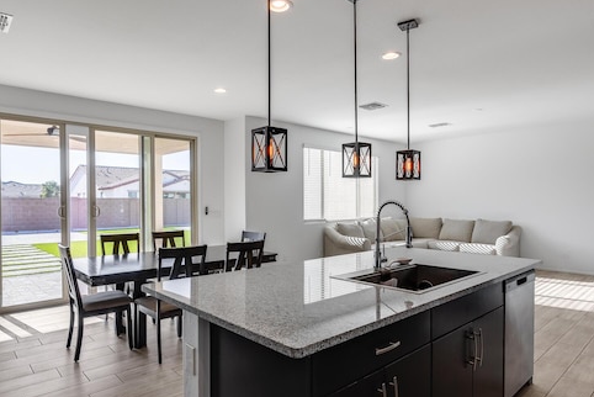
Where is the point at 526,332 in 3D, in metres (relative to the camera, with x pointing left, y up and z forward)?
(-1.50, -0.88, 2.70)

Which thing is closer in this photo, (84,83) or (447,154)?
(84,83)

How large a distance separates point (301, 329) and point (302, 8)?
7.18 ft

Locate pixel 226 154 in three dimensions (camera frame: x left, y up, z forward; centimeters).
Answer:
(114, 69, 638)

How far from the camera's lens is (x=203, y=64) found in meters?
3.76

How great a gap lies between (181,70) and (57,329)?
2.80m

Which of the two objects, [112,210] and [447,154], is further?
[447,154]

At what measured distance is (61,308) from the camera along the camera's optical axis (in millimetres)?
4502

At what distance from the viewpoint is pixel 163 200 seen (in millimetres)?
5695

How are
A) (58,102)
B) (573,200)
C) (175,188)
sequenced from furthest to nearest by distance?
(573,200), (175,188), (58,102)

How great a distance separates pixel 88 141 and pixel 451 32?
4.23 metres

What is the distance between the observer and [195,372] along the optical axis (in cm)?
157

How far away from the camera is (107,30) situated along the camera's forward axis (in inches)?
117

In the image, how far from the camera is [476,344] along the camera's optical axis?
6.74 feet

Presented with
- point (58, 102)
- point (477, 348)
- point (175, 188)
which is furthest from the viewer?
point (175, 188)

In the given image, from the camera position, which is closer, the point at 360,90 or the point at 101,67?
the point at 101,67

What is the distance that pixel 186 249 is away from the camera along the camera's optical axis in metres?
3.14

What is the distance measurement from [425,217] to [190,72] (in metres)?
6.41

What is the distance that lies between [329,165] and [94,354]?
5.26 metres

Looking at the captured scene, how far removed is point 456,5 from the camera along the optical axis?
2.76 metres

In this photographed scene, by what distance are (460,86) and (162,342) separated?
13.6 feet

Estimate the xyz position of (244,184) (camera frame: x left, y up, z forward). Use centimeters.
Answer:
(80, 21, 601)

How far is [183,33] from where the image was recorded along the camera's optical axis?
306cm
